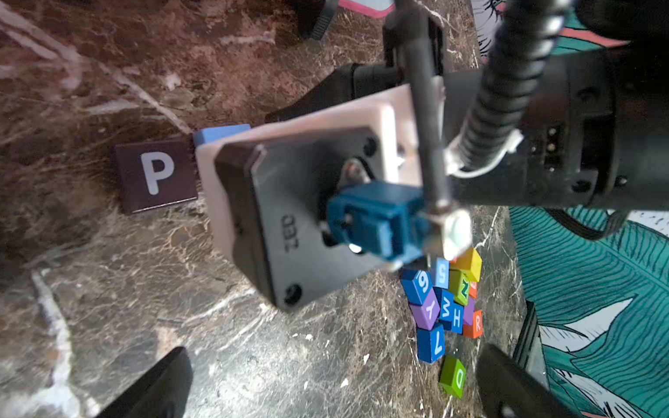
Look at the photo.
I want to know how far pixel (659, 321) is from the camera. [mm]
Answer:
526 millimeters
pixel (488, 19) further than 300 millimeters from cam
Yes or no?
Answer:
yes
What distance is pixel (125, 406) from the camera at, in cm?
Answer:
7.0 centimeters
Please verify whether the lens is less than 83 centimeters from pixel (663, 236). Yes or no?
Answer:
yes
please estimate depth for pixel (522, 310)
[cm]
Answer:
58.8 centimeters
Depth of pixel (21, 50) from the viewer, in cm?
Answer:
11.2 centimeters
